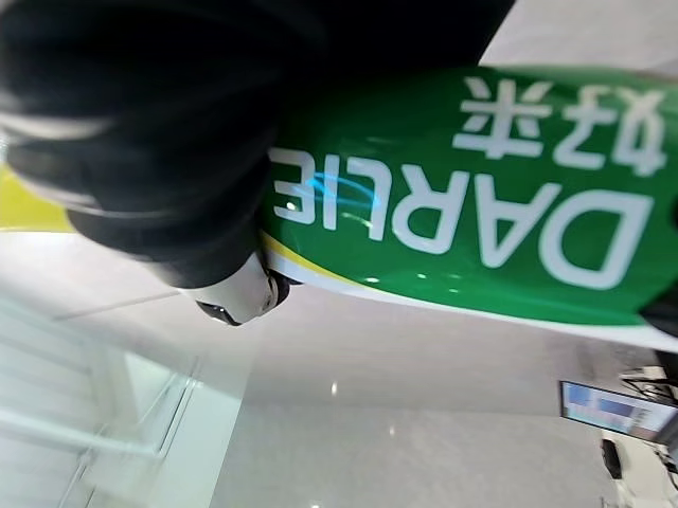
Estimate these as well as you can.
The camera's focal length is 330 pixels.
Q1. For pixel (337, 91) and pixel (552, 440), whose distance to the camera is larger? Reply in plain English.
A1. It would be pixel (552, 440).

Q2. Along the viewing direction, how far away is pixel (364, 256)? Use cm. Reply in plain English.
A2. 8.8 cm from the camera.

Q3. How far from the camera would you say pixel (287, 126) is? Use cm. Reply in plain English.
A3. 8.2 cm from the camera.

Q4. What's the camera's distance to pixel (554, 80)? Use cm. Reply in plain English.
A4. It's roughly 7.9 cm from the lens.

